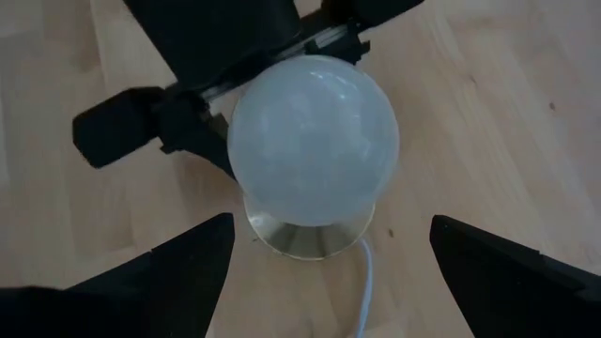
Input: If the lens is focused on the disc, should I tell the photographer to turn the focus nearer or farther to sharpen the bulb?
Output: Nearer.
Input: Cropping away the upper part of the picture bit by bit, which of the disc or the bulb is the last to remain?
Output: The disc.
